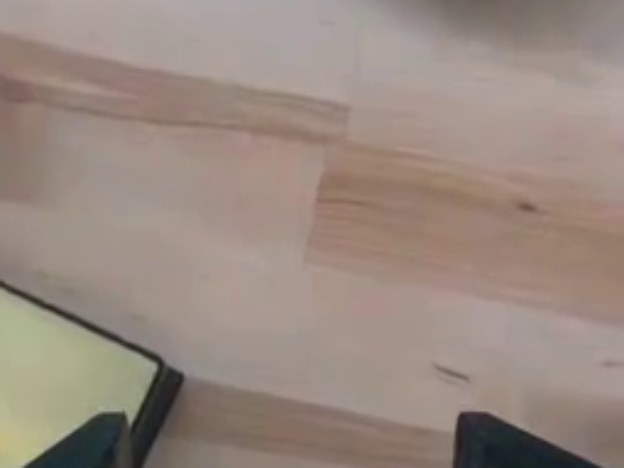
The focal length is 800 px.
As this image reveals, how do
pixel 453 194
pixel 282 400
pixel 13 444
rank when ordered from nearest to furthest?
1. pixel 13 444
2. pixel 282 400
3. pixel 453 194

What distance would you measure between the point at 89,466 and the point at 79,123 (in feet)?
0.679

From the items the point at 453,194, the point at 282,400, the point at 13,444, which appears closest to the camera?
the point at 13,444

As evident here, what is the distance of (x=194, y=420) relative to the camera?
0.247m

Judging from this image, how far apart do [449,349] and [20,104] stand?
6.53 inches

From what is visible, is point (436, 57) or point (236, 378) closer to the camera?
point (236, 378)

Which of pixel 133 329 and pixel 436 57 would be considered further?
pixel 436 57

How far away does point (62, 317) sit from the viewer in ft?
0.741

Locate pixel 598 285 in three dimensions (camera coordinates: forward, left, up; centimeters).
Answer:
(26.5, -9.1, -1.7)

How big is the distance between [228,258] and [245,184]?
0.026 metres

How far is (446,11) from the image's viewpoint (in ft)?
0.943

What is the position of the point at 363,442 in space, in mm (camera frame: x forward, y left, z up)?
(248, -16, -65)

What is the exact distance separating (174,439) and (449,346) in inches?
3.62

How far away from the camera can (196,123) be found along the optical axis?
0.895 ft

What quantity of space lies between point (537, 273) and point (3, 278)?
0.572 ft

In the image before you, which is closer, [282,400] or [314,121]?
[282,400]

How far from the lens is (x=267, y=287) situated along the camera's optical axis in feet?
0.850

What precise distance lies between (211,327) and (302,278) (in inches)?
1.31

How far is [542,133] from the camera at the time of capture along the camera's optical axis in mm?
277

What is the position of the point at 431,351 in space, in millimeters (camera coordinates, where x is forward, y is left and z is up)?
(256, -38, -38)

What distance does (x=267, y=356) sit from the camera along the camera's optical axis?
0.253 m

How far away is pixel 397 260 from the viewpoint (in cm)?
26.4

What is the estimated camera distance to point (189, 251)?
26.1 cm
